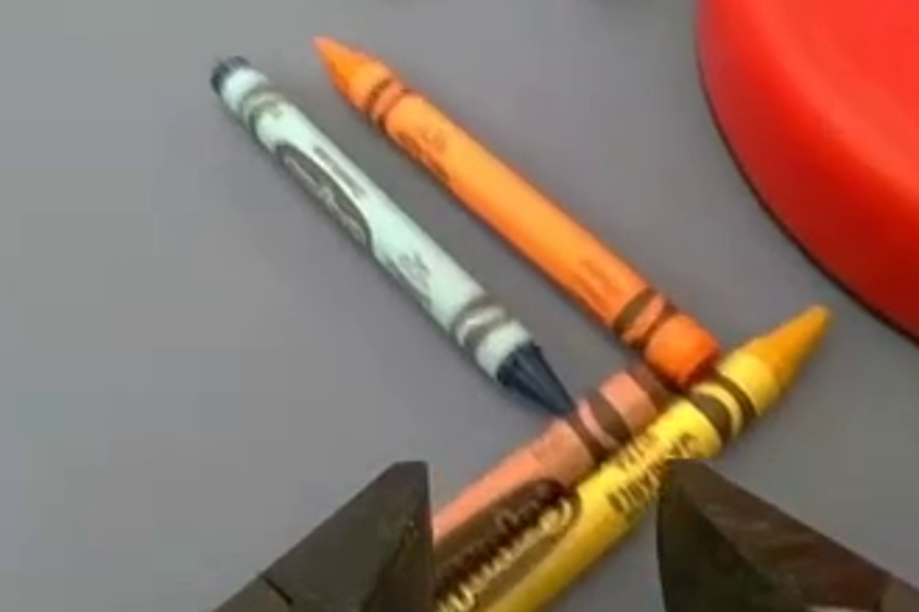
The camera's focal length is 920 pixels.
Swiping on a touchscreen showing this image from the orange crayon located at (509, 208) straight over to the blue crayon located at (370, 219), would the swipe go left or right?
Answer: left
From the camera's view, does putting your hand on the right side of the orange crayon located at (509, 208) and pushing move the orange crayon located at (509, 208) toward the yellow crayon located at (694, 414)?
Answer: no
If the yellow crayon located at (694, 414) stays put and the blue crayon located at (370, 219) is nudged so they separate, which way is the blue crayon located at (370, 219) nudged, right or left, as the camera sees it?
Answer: left
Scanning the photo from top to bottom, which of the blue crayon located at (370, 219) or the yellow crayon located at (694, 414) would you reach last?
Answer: the yellow crayon
